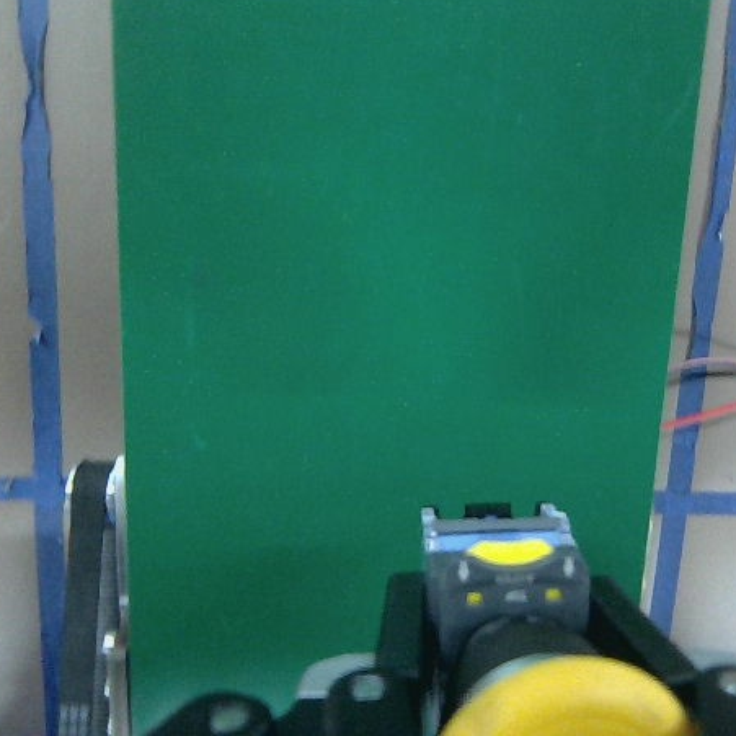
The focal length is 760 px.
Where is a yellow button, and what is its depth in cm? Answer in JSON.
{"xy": [495, 552], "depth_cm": 14.2}
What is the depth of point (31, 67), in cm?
26.3
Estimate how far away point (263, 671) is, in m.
0.237
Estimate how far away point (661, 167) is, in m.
0.216
